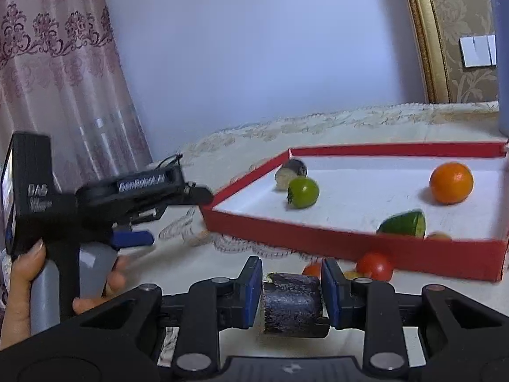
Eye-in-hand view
width across the green tomato located at (303, 191) ... 35 millimeters
measured distance the shallow red-walled white box located at (366, 183) to the dark sugarcane chunk located at (291, 297) ... 279 millimeters
